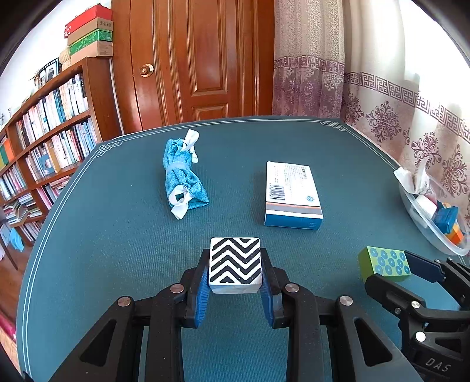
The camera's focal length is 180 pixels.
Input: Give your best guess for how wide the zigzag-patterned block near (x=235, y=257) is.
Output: Approx. 1.2 inches.
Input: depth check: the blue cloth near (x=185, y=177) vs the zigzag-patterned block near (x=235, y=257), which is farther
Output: The blue cloth.
